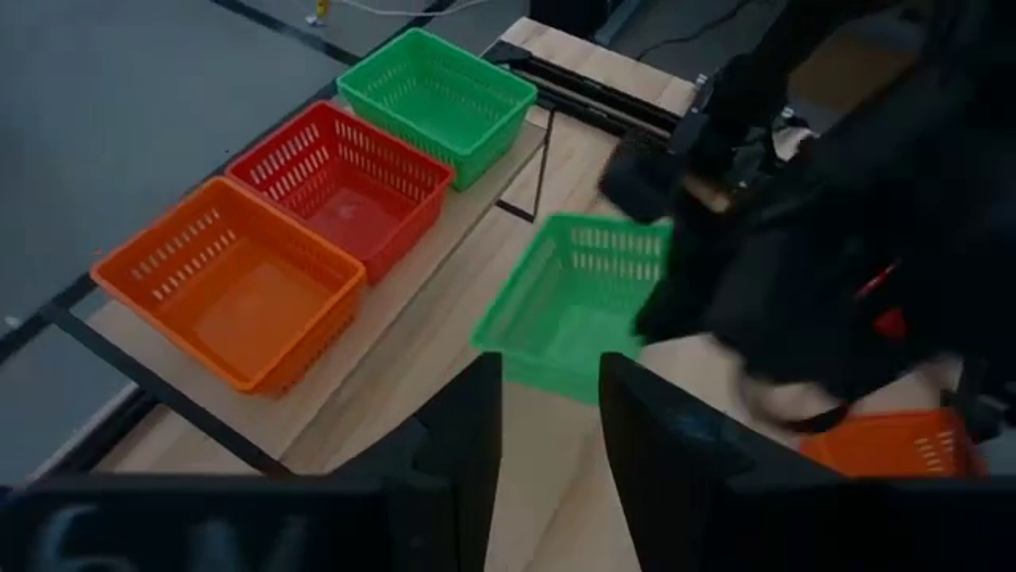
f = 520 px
> I'm trying to tell which is farther from the camera, the green basket at 424,89 or the orange basket at 238,283.
[A] the orange basket
[B] the green basket
[B]
> how far is it the orange basket at 238,283 to the green basket at 424,89
[A] 27.6cm
[B] 16.4cm
[A]
> Would the green basket at 424,89 make it through a 9cm-wide passage?
[A] No
[B] Yes
[A]
